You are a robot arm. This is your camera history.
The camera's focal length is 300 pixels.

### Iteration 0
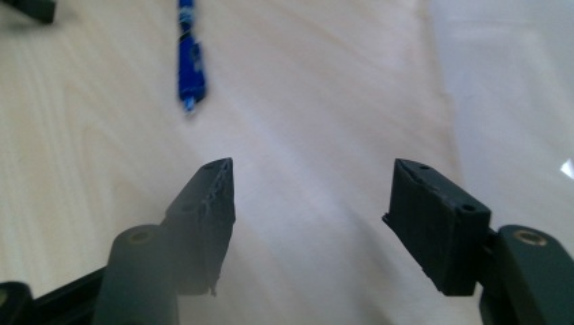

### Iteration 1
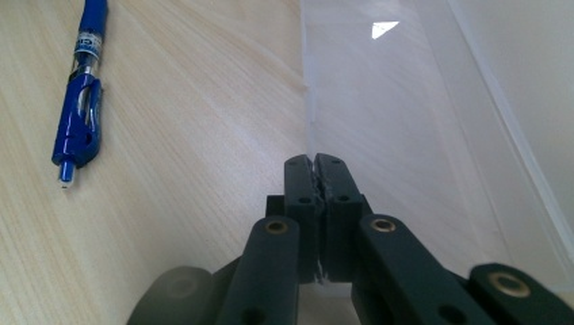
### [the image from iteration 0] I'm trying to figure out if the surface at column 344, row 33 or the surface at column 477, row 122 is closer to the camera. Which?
surface at column 477, row 122

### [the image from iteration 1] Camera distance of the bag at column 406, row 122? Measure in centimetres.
13

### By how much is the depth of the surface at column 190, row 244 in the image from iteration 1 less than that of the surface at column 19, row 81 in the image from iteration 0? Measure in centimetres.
7

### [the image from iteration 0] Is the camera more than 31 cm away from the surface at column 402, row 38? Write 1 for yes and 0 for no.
0

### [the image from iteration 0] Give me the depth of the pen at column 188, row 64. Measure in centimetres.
17

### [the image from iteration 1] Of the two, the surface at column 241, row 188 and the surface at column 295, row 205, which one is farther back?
surface at column 241, row 188

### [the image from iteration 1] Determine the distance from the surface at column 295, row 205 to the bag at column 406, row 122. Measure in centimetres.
8

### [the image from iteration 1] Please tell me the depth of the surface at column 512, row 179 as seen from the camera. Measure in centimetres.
12

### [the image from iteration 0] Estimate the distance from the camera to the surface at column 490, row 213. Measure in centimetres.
7

